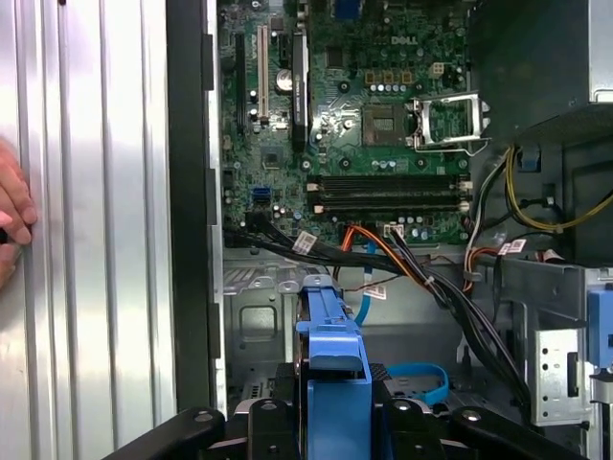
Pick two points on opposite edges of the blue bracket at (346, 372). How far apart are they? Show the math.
Actual size ≈ 2.0 cm
Edge pixels: (311, 376), (369, 370)
Size in pixels = √((369 - 311)² + (376 - 370)²) = 58 px
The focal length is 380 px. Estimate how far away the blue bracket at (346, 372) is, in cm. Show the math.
Depth = focal length · actual size / size in pixels = 380 · 2.0 / 58 = 13.1 cm
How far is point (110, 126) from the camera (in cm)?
37.6
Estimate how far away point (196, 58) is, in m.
0.208
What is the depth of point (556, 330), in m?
0.237
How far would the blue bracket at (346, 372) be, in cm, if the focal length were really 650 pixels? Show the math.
Depth = focal length · actual size / size in pixels = 650 · 2.0 / 58 = 22.4 cm
